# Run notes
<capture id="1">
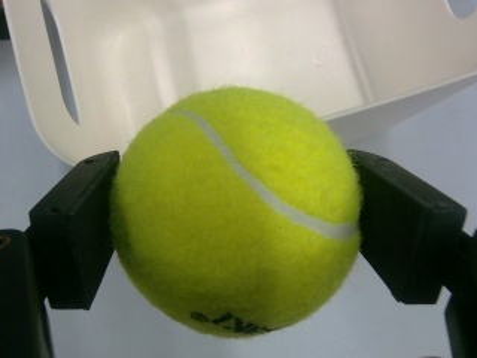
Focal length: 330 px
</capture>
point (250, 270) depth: 72 mm
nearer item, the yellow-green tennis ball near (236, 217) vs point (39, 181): The yellow-green tennis ball near (236, 217)
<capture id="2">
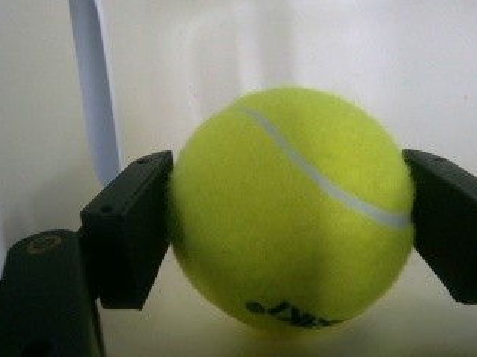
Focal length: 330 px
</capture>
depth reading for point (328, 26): 209 mm
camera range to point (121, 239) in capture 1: 82 mm
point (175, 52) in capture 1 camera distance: 292 mm
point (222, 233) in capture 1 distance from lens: 72 mm
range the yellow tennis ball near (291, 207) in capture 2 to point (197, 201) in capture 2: 24 mm
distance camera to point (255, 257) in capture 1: 72 mm
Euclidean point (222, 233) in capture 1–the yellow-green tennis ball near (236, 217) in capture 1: 5 mm
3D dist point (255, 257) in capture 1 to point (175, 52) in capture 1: 264 mm
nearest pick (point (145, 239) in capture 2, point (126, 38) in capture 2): Point (145, 239) in capture 2
